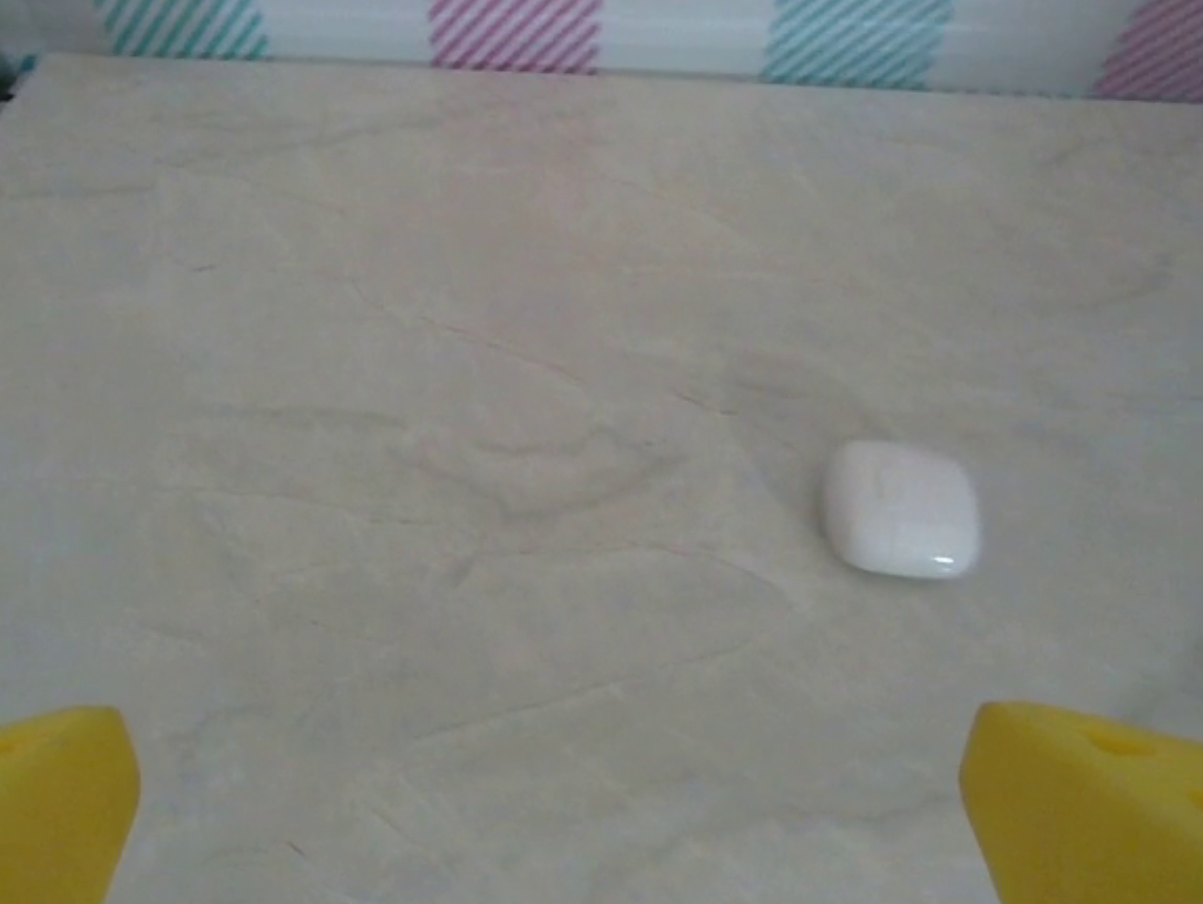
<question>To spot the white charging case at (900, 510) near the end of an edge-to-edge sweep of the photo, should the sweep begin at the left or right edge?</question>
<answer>Left</answer>
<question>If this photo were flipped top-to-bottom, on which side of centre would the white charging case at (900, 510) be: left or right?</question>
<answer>Right</answer>
